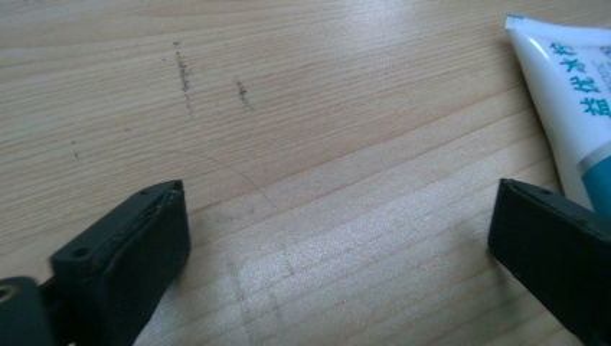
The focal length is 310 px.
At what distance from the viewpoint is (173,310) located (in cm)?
8.9

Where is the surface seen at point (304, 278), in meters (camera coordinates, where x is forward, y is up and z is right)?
(0.094, -0.032, 0.000)

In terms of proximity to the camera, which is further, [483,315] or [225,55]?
[225,55]

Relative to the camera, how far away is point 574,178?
0.099 metres

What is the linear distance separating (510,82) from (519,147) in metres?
0.034

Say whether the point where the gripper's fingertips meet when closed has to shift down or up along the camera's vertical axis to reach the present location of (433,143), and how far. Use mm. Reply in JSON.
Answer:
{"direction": "up", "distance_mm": 19}

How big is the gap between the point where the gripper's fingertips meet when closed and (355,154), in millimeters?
17

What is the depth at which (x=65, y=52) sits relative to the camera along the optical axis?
13.6 cm

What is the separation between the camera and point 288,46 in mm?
140

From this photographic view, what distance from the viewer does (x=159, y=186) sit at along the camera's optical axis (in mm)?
79

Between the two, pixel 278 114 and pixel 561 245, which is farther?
pixel 278 114

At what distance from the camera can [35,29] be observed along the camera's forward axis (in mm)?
142

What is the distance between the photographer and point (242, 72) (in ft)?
0.433

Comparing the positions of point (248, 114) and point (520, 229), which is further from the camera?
point (248, 114)

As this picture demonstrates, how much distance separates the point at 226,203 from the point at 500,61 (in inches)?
5.27

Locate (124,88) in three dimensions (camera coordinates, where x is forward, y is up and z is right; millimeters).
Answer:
(127, 35, -74)

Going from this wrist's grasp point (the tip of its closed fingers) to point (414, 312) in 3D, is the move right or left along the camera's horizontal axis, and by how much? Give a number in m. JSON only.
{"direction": "right", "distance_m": 0.022}

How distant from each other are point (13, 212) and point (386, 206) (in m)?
0.123

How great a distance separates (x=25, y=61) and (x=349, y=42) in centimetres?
14.1

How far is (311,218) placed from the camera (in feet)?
0.339

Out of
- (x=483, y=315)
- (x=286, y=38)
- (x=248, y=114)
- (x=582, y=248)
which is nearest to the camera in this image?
(x=582, y=248)

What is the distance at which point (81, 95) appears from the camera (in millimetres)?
125

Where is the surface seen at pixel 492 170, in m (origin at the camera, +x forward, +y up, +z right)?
(0.113, 0.001, 0.068)

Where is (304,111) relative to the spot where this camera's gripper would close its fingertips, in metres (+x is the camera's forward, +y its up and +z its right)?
(0.010, 0.032, -0.010)

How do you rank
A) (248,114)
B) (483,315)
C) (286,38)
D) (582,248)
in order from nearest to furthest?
1. (582,248)
2. (483,315)
3. (248,114)
4. (286,38)

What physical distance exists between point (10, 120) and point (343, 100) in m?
0.129

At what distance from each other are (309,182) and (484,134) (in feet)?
0.235
